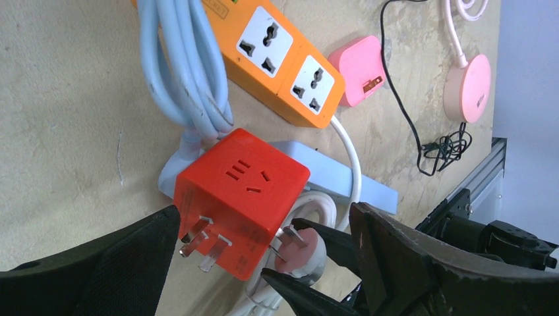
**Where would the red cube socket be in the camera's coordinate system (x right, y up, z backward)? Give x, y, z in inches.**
[-1.0, -0.6, -6.1]

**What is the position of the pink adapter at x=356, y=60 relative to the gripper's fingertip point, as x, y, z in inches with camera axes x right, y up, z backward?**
[3.0, 4.7, -4.7]

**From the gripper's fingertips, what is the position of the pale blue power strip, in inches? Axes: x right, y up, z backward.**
[1.9, 0.5, -3.5]

